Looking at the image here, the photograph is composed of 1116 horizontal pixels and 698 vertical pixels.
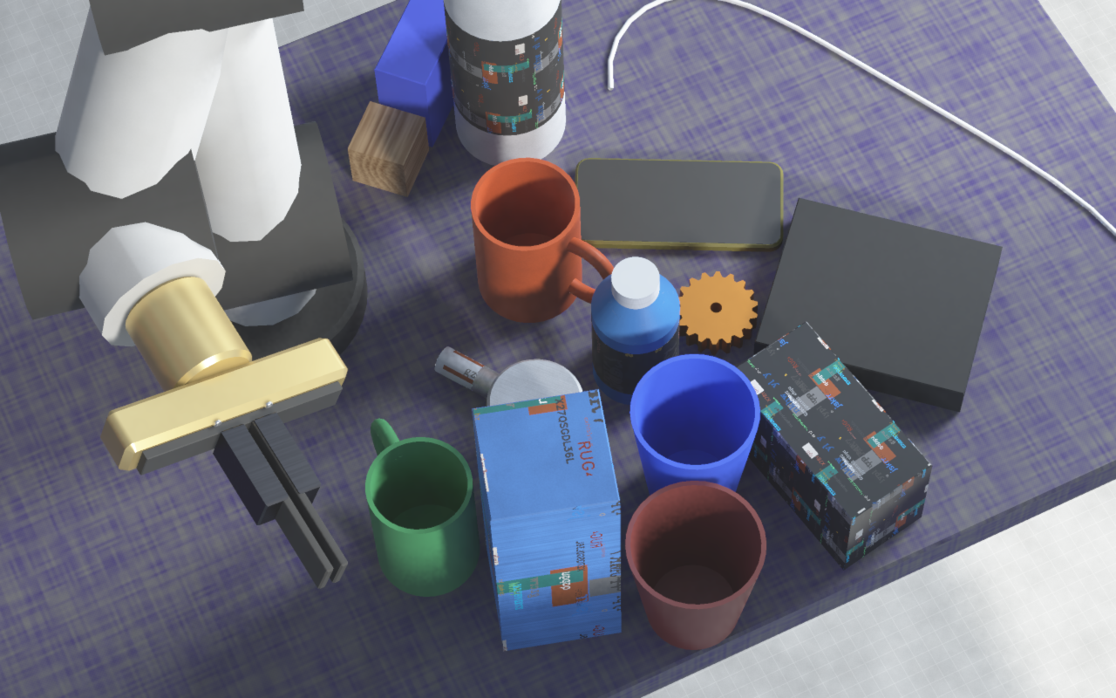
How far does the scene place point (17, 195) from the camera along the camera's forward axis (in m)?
1.598

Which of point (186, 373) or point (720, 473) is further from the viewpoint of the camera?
point (720, 473)

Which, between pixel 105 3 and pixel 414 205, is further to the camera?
pixel 414 205

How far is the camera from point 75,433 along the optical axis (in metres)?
1.835

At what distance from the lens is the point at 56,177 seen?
5.261 feet

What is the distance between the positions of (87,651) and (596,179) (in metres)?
0.466

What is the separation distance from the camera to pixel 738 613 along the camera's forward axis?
5.645 feet

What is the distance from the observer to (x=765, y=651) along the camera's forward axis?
9.087 feet

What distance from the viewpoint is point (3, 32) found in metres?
3.146

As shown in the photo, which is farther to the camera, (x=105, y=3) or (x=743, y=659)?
(x=743, y=659)

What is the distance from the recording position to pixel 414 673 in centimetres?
174.9

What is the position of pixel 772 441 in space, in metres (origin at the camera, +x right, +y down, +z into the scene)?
(0.133, 0.057, 1.756)

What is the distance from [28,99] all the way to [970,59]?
56.64 inches

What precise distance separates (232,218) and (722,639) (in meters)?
0.399

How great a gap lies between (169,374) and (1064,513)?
1449 mm

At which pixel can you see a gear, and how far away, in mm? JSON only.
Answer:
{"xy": [717, 312], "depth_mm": 1850}

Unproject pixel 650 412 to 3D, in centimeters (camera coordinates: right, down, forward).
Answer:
(5.8, 3.9, 175.5)

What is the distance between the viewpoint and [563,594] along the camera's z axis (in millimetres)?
1693
